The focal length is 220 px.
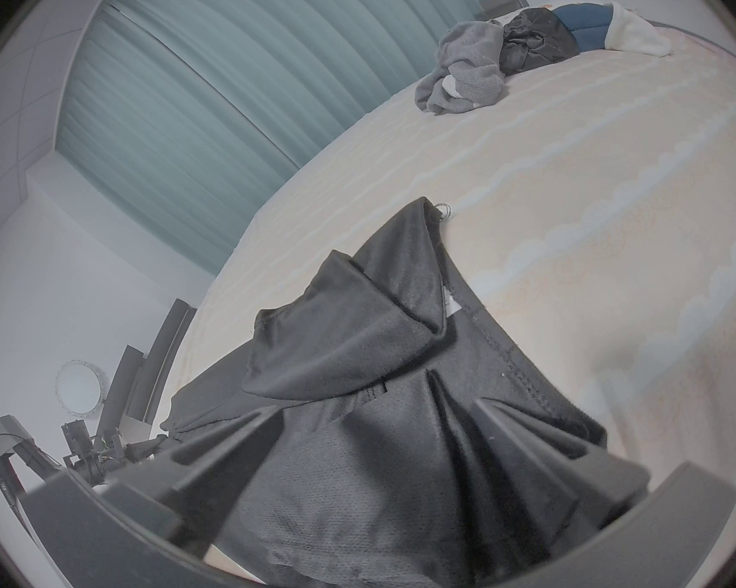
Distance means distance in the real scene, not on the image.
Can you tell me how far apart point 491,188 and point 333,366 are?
168mm

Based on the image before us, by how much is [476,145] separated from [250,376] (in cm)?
32.1

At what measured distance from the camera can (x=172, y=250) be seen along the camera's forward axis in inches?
74.09

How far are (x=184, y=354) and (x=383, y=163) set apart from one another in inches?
29.17

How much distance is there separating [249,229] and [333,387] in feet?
3.731

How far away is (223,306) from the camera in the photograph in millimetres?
487

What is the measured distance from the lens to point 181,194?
4.859 feet

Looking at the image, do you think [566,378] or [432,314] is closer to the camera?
[566,378]

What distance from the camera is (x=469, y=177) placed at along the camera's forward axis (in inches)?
6.65

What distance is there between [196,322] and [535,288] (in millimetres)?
900

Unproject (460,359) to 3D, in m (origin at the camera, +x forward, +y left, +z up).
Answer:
(0.101, -0.045, -0.032)

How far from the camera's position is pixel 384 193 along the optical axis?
24.9 centimetres

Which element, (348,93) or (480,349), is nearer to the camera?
(480,349)

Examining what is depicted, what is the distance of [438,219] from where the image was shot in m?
0.153

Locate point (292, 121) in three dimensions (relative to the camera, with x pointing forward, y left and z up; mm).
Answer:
(1188, 491, 1112)

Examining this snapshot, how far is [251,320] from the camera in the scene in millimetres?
307

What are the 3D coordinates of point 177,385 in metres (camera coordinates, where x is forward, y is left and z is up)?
(0.463, 0.514, -0.244)

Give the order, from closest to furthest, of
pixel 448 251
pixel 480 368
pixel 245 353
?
pixel 480 368
pixel 448 251
pixel 245 353

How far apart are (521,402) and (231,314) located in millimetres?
468

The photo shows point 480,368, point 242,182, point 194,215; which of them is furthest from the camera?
point 194,215

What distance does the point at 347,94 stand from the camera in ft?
3.542

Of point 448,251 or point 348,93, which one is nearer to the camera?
point 448,251

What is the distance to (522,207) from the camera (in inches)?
4.74
